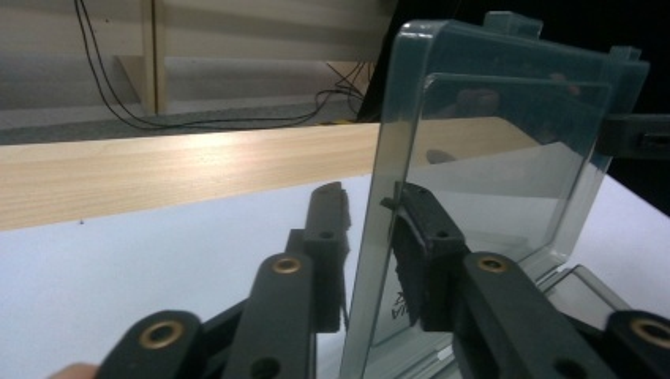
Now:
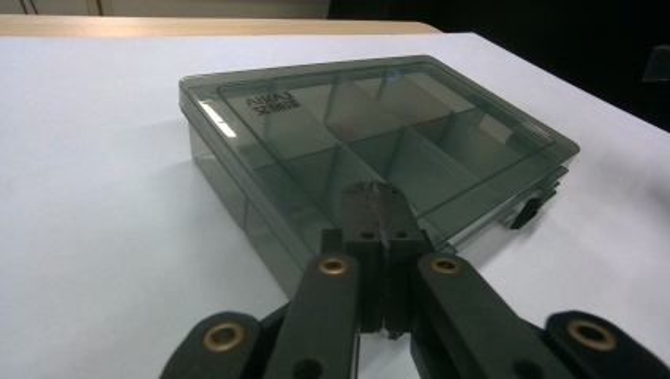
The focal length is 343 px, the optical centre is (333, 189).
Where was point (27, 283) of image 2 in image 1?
out of view
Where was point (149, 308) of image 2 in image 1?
out of view
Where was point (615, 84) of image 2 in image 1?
out of view
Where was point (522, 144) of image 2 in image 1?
out of view
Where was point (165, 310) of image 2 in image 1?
out of view
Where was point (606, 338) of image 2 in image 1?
on the gripper
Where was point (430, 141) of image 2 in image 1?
out of view
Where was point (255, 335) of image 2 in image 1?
on the gripper
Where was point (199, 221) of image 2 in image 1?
out of view
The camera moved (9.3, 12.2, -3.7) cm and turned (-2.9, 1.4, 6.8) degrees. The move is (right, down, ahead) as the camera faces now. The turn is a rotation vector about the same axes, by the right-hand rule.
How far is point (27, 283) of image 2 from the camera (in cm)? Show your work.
In image 1: out of view, so can't triangulate
Estimated depth ≈ 12.2 cm
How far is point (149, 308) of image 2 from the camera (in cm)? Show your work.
In image 1: out of view, so can't triangulate
Estimated depth ≈ 12.5 cm
